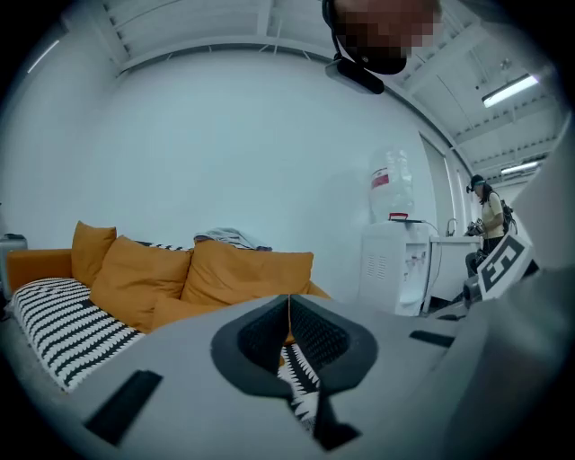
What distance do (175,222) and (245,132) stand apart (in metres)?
0.632

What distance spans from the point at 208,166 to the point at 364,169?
3.114 ft

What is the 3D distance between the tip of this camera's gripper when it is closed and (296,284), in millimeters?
397

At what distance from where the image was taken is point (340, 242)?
2.419 feet

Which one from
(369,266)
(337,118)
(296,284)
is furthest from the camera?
(337,118)

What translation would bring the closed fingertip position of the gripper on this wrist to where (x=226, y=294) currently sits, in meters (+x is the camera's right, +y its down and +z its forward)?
(-0.217, 0.169, 0.305)

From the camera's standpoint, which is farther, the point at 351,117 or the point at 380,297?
the point at 351,117

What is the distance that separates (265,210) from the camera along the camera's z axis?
67.6 centimetres

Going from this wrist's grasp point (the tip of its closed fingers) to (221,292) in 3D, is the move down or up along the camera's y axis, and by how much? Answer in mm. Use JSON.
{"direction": "down", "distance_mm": 165}

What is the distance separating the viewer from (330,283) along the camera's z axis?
0.722 metres

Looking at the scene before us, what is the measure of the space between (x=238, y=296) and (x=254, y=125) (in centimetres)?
89.3

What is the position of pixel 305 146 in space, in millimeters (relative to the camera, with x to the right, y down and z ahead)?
(106, -494, 734)

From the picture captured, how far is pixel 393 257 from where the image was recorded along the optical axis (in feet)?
1.768

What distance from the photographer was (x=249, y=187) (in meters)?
0.666

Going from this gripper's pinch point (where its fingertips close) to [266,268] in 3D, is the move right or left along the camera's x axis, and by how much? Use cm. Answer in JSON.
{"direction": "left", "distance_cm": 8.9}

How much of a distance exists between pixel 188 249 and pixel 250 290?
1.266ft

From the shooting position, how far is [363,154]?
804 millimetres

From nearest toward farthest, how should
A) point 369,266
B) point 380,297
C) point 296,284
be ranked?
point 296,284, point 380,297, point 369,266

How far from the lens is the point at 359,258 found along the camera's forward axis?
2.488 feet

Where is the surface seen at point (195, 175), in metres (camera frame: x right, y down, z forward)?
(-0.493, -0.286, 0.613)

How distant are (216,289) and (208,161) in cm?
64.3

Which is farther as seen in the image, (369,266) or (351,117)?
(351,117)

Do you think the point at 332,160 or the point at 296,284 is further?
the point at 332,160

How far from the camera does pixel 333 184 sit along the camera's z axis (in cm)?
74.7

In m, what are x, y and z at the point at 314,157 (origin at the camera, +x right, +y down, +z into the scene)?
(0.152, -0.423, 0.738)

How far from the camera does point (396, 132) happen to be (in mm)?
915

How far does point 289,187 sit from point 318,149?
1.047 feet
